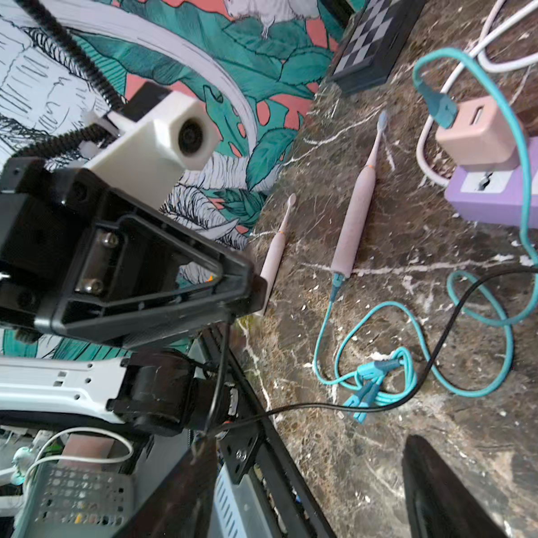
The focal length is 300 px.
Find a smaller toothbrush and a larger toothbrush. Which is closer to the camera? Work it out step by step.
Smaller toothbrush: pixel (279, 243), depth: about 48.8 cm
Larger toothbrush: pixel (365, 184), depth: about 36.0 cm
Compare the depths: 36.0 < 48.8
Answer: larger toothbrush
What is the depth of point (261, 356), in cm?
43.2
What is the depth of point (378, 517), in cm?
22.3
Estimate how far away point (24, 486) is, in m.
0.525
